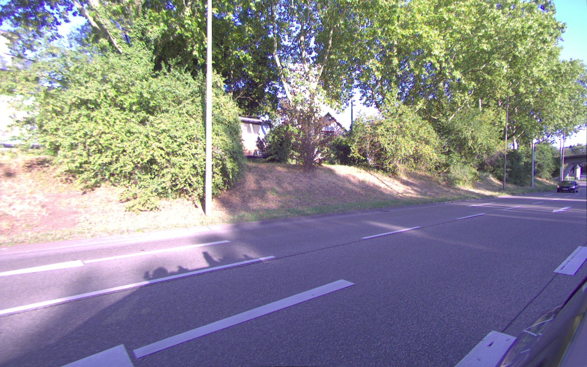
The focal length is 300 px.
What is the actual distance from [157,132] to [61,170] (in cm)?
311

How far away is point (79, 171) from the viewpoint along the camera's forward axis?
1162 cm

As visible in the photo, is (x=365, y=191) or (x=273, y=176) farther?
(x=365, y=191)

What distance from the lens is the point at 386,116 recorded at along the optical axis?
1005 inches

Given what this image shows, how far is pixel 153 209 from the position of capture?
1059 centimetres

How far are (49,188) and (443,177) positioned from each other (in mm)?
29813

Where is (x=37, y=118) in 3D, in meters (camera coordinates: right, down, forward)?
(-7.71, -1.80, 9.28)

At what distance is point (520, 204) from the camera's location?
58.2 feet

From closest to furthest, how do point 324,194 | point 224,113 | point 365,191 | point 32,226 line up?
point 32,226
point 224,113
point 324,194
point 365,191

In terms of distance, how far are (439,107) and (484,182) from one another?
1047 centimetres

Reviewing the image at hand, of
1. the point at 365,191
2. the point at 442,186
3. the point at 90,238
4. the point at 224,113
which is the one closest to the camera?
the point at 90,238

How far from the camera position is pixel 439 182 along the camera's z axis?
28233mm

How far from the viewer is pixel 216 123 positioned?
12.0m

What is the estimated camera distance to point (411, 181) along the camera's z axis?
24.7m

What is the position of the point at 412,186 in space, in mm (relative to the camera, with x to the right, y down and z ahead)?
(9647, 453, 23725)

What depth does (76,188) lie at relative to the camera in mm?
10649

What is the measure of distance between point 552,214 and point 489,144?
59.8ft

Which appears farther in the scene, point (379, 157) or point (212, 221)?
point (379, 157)

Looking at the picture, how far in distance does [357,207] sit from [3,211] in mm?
12565

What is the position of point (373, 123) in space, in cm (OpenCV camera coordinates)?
(694, -456, 2524)

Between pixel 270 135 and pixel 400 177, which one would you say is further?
pixel 400 177

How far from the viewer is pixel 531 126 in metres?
40.9

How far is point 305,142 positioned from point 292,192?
3.53m
